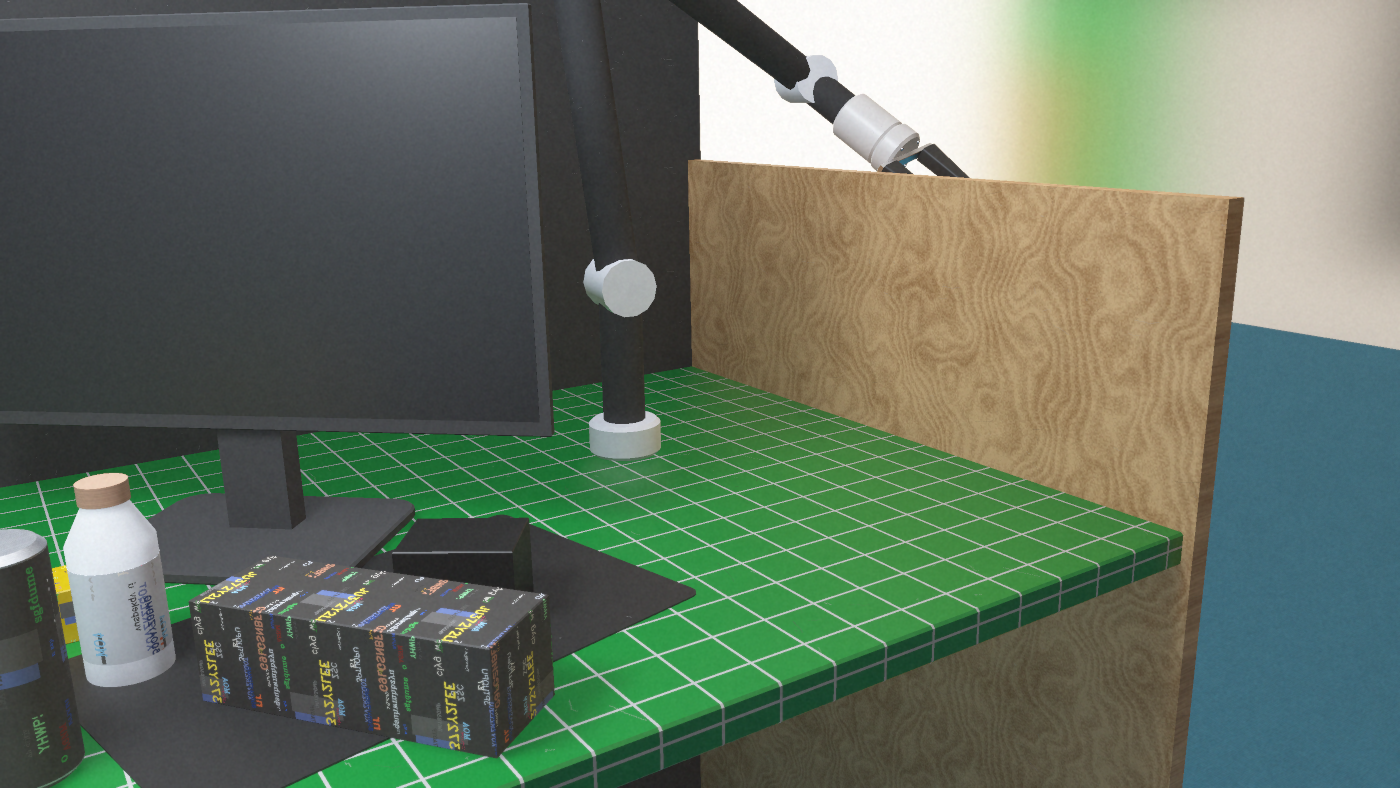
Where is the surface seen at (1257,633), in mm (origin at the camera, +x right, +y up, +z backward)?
(1085, -466, -2195)

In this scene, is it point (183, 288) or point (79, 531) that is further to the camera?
point (183, 288)

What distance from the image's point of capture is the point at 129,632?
700mm

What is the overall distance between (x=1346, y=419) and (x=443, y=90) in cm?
354.8

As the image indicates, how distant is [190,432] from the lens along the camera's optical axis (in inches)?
45.84

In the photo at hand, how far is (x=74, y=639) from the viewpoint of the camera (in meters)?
0.766

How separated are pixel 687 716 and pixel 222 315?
19.33 inches

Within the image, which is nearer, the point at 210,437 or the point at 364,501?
the point at 364,501

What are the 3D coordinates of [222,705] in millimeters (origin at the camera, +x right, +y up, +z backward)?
(-288, -188, -681)

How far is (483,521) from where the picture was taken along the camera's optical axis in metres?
0.805

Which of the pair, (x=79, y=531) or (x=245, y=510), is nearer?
(x=79, y=531)

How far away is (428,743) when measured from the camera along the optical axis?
0.634m

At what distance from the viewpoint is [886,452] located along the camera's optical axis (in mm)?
1132

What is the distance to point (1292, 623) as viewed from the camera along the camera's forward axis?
2.233 metres

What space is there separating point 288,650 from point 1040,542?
56.9 centimetres

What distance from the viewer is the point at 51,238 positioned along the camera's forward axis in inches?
34.63

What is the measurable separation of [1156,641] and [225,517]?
796 mm
